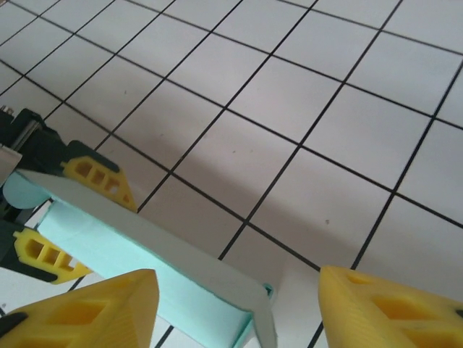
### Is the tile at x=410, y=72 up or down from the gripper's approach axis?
Up

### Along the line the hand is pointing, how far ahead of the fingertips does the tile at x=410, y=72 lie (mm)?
276 mm

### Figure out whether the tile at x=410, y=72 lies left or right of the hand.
Right

